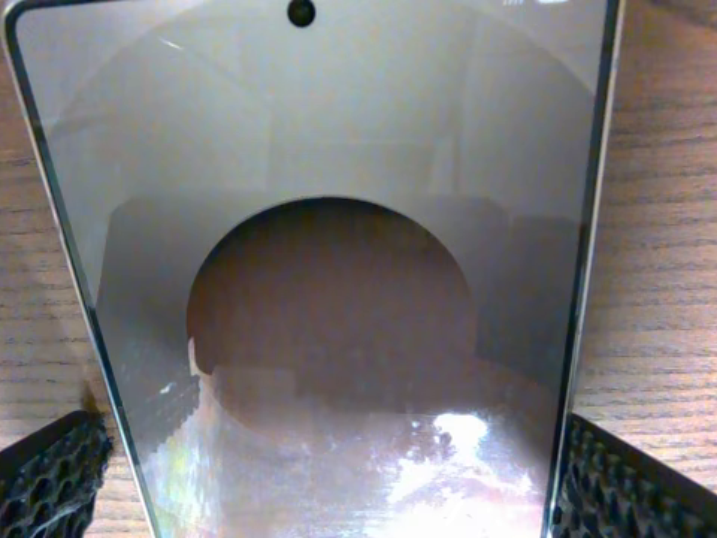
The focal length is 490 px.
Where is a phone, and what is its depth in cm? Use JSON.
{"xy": [320, 159], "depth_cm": 7.3}
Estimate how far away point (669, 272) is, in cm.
8.2
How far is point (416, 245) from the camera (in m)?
0.08
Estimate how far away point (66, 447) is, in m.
0.09
